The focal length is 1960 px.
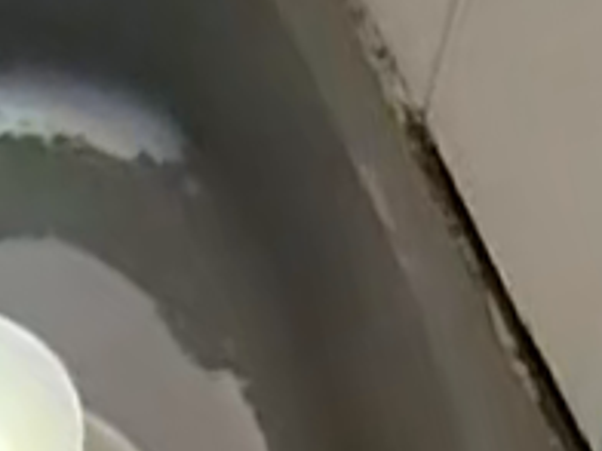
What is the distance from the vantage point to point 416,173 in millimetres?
668

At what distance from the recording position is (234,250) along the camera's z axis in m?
0.82

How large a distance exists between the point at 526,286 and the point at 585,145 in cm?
8.3

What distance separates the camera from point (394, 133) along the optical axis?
67.3 cm

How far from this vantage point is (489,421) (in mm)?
625

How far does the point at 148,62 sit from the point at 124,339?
0.11 m

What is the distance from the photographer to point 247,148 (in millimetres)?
812

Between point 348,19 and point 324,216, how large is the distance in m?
0.12

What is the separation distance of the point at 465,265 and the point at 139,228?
0.697 feet

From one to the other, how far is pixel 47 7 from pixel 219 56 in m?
0.07

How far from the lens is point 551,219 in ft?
2.54

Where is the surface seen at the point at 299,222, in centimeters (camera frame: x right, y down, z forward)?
(-0.1, -0.1, 81.2)

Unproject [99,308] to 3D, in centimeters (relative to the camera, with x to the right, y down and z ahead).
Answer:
(-8.2, 3.4, 79.6)

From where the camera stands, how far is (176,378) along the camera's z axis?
0.78 m

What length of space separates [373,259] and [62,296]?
0.418ft

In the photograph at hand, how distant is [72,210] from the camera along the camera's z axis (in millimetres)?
828

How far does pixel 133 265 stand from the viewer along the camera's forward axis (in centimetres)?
83.2

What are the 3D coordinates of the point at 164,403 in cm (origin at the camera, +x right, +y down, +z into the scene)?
(-5.4, 7.1, 78.0)

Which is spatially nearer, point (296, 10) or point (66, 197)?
point (296, 10)
